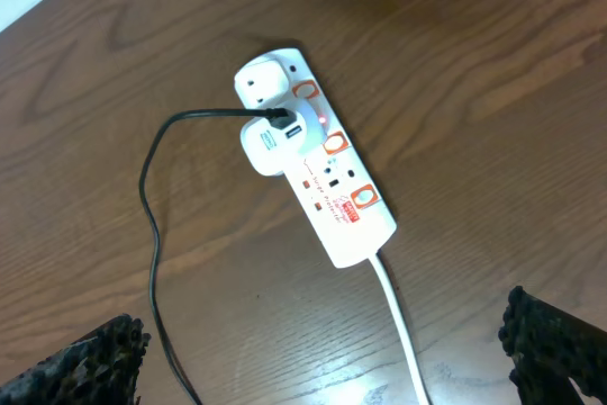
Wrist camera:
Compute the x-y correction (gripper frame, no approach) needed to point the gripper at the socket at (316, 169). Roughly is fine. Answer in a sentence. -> The in-plane displacement from the gripper axis to the socket at (316, 169) amounts to 1 cm to the right and 4 cm down.
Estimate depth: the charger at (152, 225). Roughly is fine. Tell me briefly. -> Close to 38 cm.
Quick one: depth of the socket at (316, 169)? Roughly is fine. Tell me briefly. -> About 32 cm from the camera.
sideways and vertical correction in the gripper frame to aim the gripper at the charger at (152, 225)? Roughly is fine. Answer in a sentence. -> Move 17 cm to the left and 11 cm down.
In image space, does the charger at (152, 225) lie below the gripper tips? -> No.
